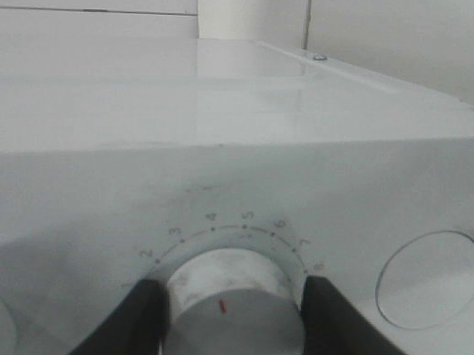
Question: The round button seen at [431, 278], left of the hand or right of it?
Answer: right

